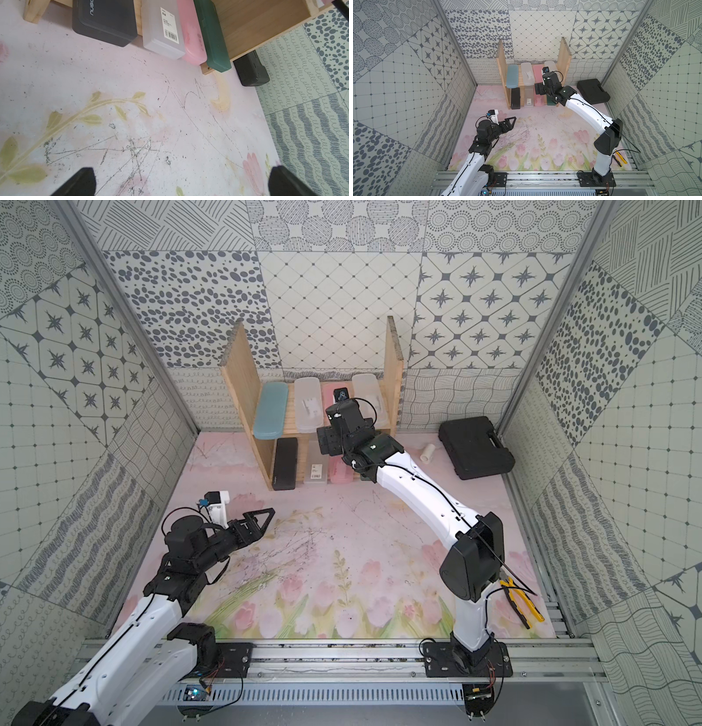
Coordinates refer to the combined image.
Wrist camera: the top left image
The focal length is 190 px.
Prompt: Out of the pink case @ (185, 24) and the dark green case @ (211, 31), which is closer to the end effector?
Response: It's the pink case.

